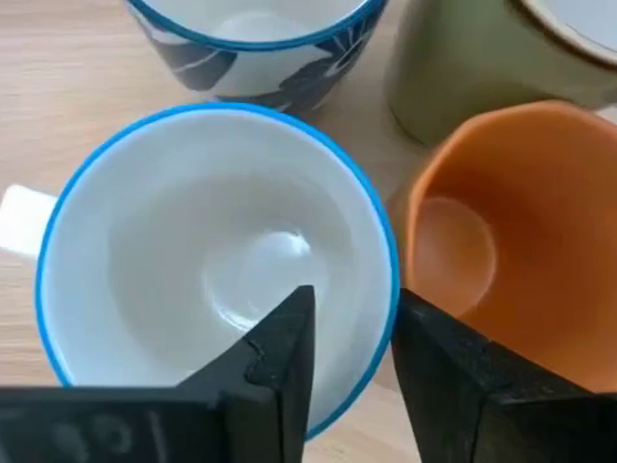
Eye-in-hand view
The spot at pixel (435,410) lies at roughly 7.4 cm from the camera.
From the viewpoint of this photo, the spot at pixel (523,224) is 19.9 cm away.
The spot at pixel (355,299) sits 10.9 cm from the camera.
Measured from the camera, the spot at pixel (154,362) is 11.5 cm away.
The spot at pixel (108,225) lies at roughly 10.8 cm from the camera.
